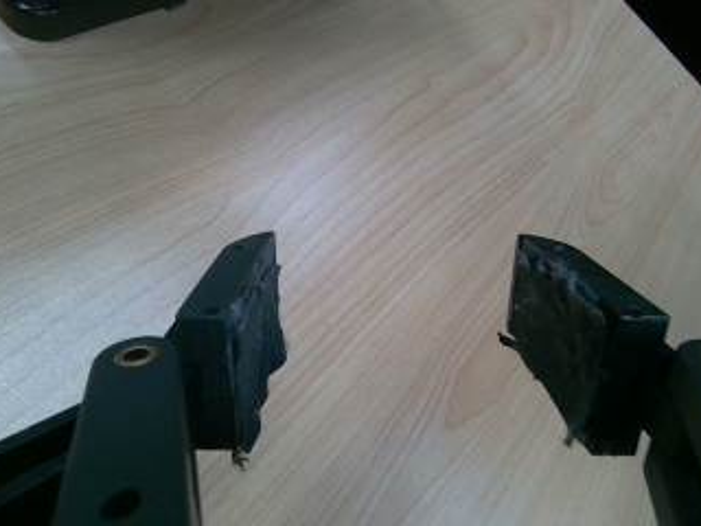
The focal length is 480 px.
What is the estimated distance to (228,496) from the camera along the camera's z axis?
0.154m

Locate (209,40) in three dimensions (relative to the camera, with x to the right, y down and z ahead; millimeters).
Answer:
(-67, -106, 226)

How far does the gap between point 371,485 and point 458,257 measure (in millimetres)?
116

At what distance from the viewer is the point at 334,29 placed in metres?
0.268

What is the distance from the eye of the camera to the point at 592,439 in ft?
0.256

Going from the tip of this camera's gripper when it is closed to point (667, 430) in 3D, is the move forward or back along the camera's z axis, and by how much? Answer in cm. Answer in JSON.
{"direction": "back", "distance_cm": 4.4}

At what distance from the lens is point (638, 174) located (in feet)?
1.147

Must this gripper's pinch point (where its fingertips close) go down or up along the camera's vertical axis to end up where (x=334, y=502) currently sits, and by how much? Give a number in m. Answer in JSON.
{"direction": "down", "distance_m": 0.077}

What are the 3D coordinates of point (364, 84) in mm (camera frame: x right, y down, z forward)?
(8, -98, 260)

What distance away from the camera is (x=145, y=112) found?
0.196 meters

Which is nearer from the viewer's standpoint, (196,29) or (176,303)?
(176,303)

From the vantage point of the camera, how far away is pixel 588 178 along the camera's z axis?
31.8 centimetres

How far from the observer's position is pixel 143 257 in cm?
17.2

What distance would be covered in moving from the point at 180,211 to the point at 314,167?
0.066m

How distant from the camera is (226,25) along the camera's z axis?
235 millimetres

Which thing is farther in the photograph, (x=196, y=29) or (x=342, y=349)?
(x=196, y=29)

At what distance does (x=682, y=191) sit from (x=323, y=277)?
32.3 centimetres

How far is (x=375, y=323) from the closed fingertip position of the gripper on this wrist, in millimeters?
92

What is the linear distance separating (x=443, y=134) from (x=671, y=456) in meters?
0.228

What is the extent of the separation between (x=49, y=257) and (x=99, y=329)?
0.030 meters

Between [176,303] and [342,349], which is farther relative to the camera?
[342,349]

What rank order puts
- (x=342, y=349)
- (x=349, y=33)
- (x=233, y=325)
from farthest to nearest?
(x=349, y=33) → (x=342, y=349) → (x=233, y=325)

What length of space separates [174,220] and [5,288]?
5.9cm

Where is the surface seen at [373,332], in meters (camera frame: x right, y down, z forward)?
(0.010, 0.029, 0.201)

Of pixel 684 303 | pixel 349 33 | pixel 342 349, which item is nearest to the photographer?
pixel 342 349

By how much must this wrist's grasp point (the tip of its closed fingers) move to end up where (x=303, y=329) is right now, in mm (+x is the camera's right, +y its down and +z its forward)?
(-28, 19, 74)

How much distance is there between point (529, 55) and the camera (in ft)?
1.147
